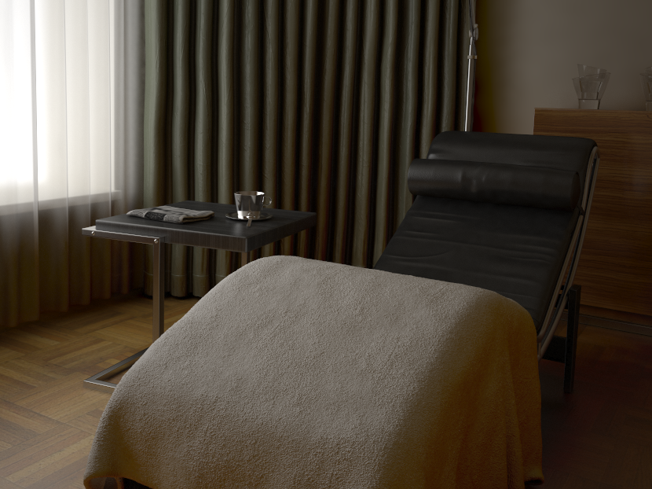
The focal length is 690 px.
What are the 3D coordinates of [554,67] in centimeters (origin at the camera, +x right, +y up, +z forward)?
(109, 84, 325)

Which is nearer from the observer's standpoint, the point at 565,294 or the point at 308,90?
the point at 565,294

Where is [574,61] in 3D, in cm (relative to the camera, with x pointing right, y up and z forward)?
(117, 86, 320)

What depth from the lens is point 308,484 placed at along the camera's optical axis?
113 centimetres

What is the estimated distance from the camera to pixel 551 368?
246 centimetres

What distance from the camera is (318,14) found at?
310 centimetres

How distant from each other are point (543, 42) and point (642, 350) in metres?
1.49

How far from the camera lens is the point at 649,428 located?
2.04 m

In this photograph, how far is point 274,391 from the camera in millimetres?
1252

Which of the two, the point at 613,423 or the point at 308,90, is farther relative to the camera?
the point at 308,90

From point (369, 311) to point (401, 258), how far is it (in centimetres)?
88

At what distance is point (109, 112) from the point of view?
2.80 m

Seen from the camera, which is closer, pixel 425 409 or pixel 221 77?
pixel 425 409

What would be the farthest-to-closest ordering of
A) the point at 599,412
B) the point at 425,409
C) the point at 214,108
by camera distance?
the point at 214,108 > the point at 599,412 > the point at 425,409

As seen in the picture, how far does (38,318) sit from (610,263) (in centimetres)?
227

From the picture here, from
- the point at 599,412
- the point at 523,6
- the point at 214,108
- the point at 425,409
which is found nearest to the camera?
the point at 425,409

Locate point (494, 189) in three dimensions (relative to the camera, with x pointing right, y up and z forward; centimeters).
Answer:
(55, 18, 227)

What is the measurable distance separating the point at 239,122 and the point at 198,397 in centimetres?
194

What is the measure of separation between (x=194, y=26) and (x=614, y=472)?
2298 mm

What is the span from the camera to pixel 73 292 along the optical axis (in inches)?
112

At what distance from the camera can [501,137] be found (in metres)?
2.48

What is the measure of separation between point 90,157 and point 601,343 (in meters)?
2.15

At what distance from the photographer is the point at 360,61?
318cm
